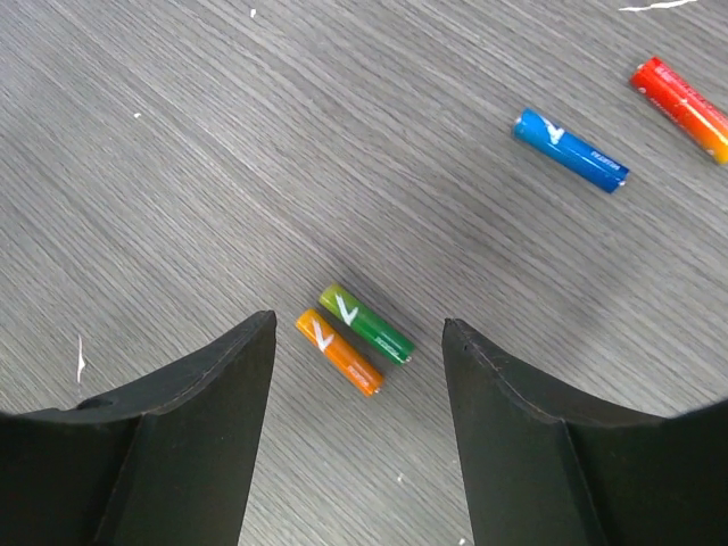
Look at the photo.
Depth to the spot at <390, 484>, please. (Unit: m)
~0.184 m
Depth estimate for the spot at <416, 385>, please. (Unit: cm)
~18.0 cm
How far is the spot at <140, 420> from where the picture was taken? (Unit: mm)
~63 mm
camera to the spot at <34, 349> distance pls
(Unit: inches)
~9.1 in
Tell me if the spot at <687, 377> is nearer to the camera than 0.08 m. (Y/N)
N
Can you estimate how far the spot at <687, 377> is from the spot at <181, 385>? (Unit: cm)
~16.6 cm
